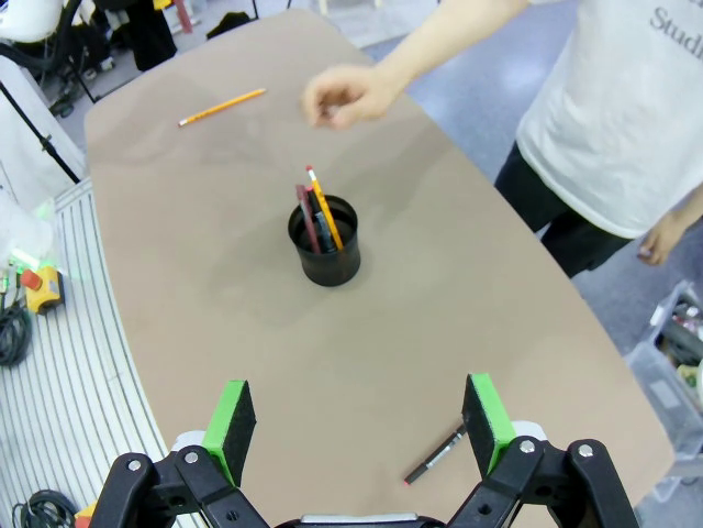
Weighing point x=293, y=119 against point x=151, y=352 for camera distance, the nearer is point x=151, y=352.
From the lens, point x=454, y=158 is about 61 cm away.
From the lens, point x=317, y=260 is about 47 cm away.
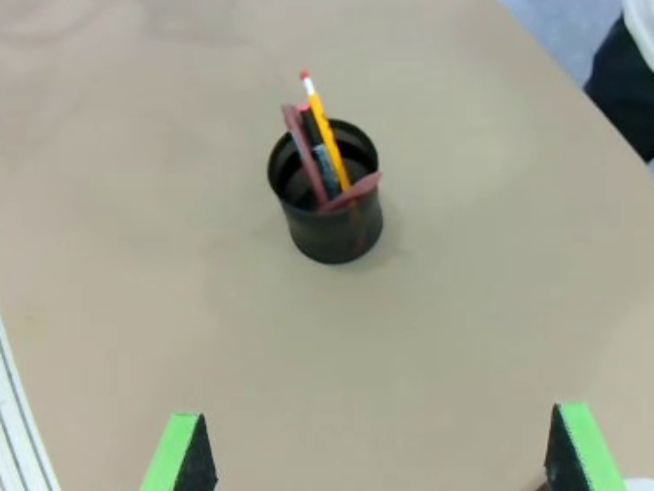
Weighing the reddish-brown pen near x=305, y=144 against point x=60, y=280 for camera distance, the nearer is the reddish-brown pen near x=305, y=144.
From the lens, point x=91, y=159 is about 61 cm away.
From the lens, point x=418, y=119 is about 59 cm away.
